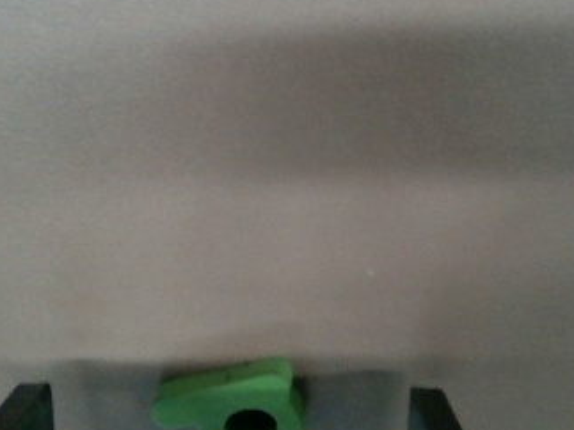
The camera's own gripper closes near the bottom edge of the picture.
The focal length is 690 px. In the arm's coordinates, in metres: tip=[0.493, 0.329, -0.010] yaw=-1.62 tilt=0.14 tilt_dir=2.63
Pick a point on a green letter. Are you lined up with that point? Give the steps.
Green letter: pixel (233, 413)
Going straight down, the gripper lands at: (236, 411)
Gap right in the image ≈ 0.001 m
Gap up in the image ≈ 0.006 m
Image right, in the arm's axes = (cos(yaw), sin(yaw)) = (cos(-1.62), sin(-1.62)) = (-0.049, -0.999)
Image up, in the arm's axes = (-sin(yaw), cos(yaw)) = (0.999, -0.049)
Move = gap right × image right + gap up × image up = 0.001 × (-0.049, -0.999) + 0.006 × (0.999, -0.049) = (0.006, -0.001) m
Goal = tip + move = (0.493, 0.329) + (0.006, -0.001) = (0.499, 0.328) m
Distance to move = √(0.006² + (-0.001)²) = 0.006 m
Lined up (within 0.02 m)? 0.006 < 0.02, so yes
